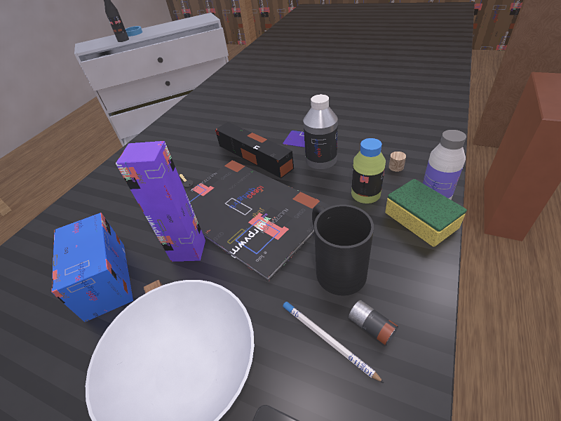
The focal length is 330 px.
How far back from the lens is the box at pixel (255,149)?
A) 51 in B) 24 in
B)
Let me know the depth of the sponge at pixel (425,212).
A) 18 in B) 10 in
A)
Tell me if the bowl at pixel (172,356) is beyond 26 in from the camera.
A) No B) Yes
A)
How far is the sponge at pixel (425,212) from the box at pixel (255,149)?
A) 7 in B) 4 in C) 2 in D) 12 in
D)
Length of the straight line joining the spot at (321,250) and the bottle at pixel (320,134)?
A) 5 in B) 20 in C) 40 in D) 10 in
D)
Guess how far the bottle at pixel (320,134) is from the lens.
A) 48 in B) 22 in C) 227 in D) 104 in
B)
